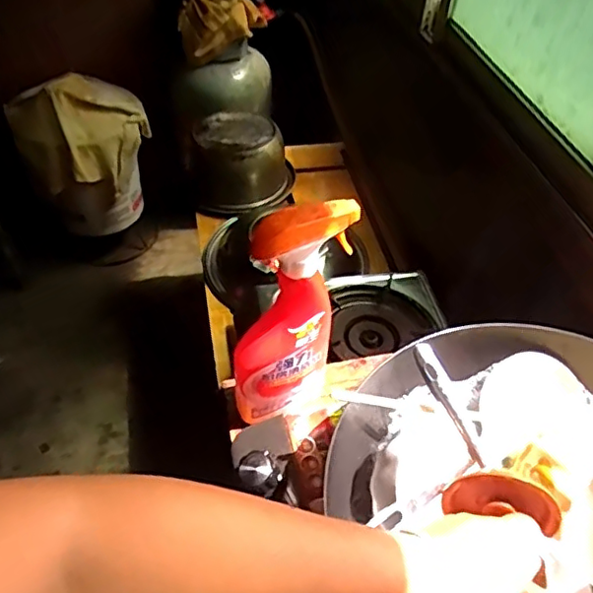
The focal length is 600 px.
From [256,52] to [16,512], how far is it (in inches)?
70.75

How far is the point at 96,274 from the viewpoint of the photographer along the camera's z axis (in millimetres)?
1818

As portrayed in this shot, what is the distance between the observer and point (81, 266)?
1.836 m

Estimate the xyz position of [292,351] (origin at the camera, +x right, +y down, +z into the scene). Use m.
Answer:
(-0.004, 0.052, 0.568)

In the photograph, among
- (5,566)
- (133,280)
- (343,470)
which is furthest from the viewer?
(133,280)

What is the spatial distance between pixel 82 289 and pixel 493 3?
1.324 m

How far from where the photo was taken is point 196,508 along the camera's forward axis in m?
0.299

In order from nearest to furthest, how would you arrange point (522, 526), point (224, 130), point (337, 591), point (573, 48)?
point (337, 591) < point (522, 526) < point (573, 48) < point (224, 130)

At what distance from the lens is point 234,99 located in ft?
6.024

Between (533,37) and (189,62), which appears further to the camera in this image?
(189,62)

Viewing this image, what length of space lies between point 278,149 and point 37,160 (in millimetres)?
685

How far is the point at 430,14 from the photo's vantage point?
1237 millimetres

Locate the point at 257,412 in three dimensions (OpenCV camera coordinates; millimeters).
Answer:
(-41, 121, 630)

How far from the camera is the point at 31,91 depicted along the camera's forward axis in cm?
170.1

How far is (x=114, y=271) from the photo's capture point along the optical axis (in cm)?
184.9

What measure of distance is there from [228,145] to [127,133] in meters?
0.431

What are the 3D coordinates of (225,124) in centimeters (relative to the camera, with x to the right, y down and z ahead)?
(-16.8, -40.5, 142.0)

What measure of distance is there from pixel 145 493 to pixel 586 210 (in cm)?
86.7

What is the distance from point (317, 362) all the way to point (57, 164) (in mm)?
1254

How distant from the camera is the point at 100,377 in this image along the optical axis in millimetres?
1637

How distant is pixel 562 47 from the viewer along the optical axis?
839 mm

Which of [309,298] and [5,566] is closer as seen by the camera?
[5,566]

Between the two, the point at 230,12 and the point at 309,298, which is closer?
the point at 309,298
